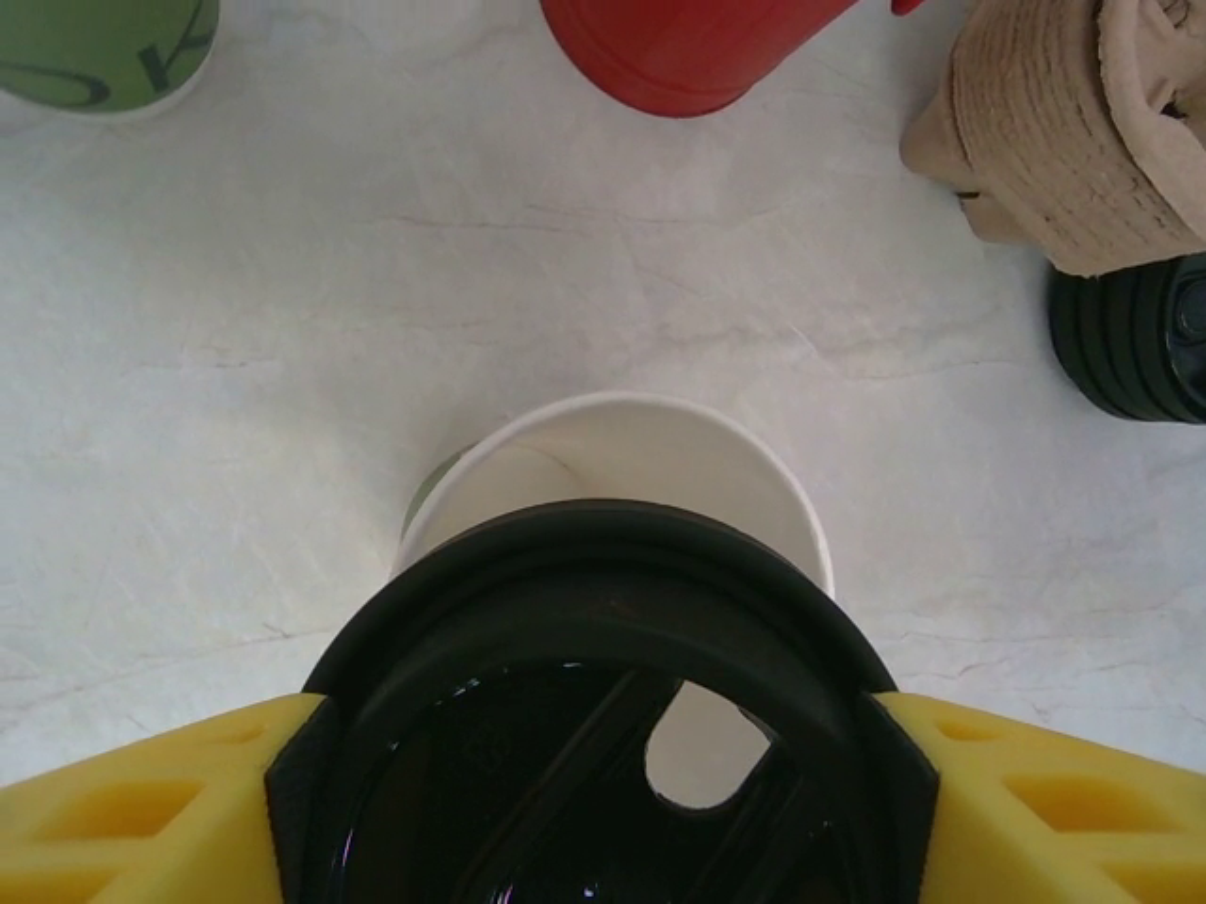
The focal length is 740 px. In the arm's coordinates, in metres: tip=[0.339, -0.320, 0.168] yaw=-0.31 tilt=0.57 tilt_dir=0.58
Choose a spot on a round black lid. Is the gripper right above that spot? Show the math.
Round black lid: at (585, 622)
Where the gripper would land: (598, 734)
Offset right in the picture: about -0.006 m
Offset up in the picture: about 0.017 m
Picture right, in the arm's axes = (cos(yaw), sin(yaw)) = (cos(-0.31), sin(-0.31)) = (0.952, -0.305)
Picture up, in the arm's axes = (-sin(yaw), cos(yaw)) = (0.305, 0.952)
Move = offset right * picture right + offset up * picture up = -0.006 * (0.952, -0.305) + 0.017 * (0.305, 0.952) = (-0.001, 0.018) m
Goal = tip + move = (0.339, -0.320) + (-0.001, 0.018) = (0.338, -0.302) m
Distance to move = sqrt((-0.001)^2 + 0.018^2) = 0.018 m
Lined up (within 0.02 m)? 0.018 < 0.02, so yes
